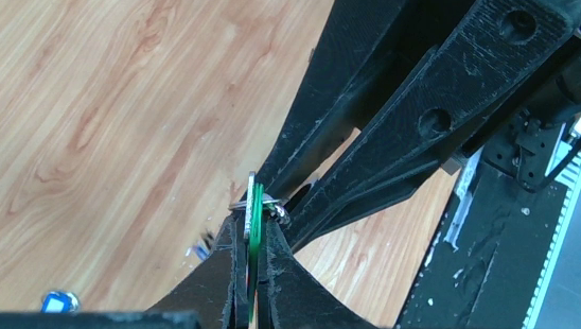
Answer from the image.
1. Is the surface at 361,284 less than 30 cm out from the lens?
No.
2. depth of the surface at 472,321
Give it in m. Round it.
Around 0.47 m.
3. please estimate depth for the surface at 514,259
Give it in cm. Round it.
Around 49 cm.
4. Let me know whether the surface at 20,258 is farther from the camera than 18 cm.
Yes.
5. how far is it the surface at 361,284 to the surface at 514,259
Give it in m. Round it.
Around 0.17 m.
